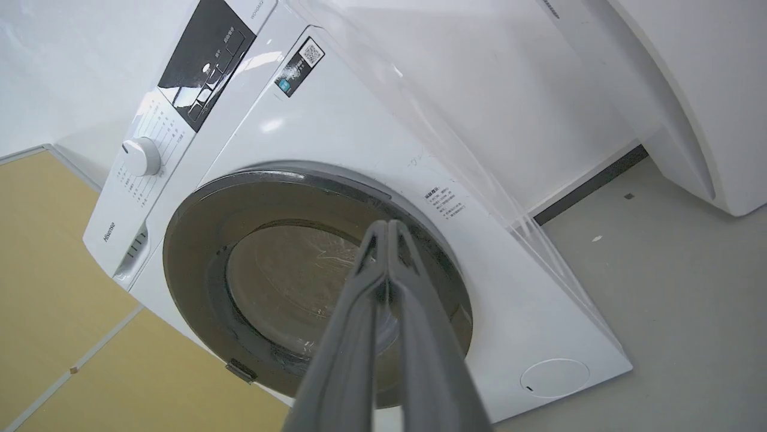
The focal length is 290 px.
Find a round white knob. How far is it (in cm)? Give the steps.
Location: (141, 157)
Opposite edges: (139, 138), (144, 175)
Apparent size = √((144 − 139)² + (175 − 138)²) = 37 px
True size ≈ 5.6 cm
Depth = focal length × true size ÷ apparent size = 290 × 5.6 ÷ 37 = 43.9 cm
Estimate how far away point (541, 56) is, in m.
0.70
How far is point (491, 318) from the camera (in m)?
0.46
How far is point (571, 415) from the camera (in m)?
0.51
